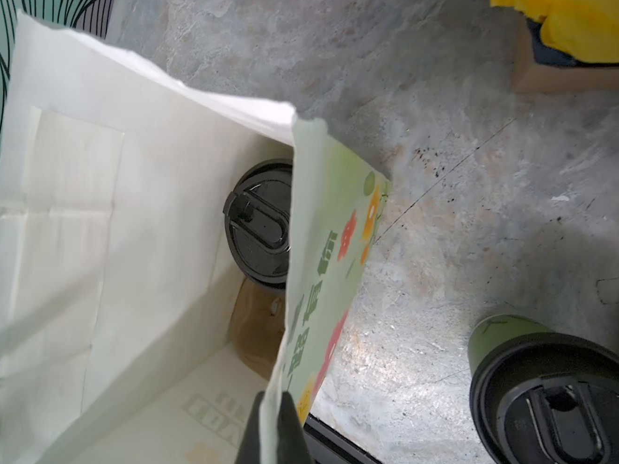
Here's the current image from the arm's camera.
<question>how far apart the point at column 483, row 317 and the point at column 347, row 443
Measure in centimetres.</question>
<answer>18.5 cm</answer>
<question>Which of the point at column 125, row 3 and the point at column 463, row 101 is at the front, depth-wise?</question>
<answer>the point at column 463, row 101</answer>
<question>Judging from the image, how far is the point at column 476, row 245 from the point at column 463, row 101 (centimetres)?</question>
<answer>12.3 cm</answer>
